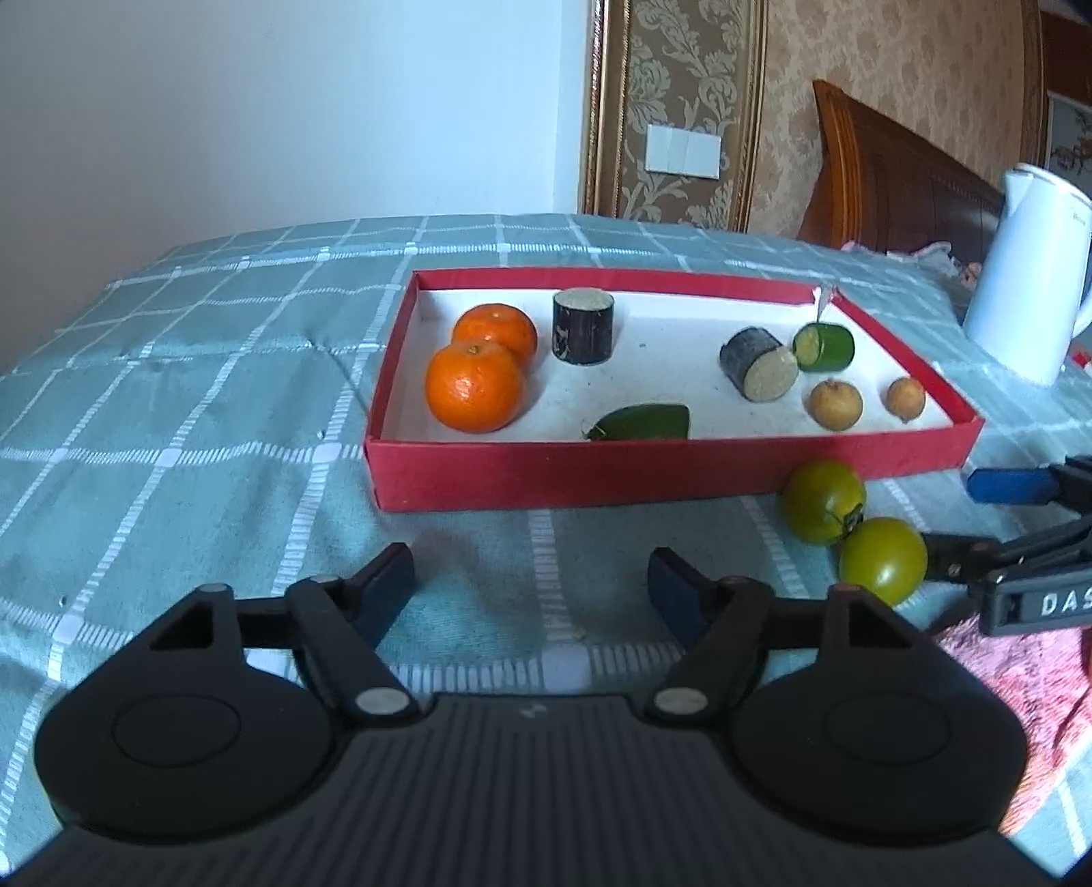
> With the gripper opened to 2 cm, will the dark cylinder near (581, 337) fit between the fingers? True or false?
false
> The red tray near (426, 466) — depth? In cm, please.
approx. 17.1 cm
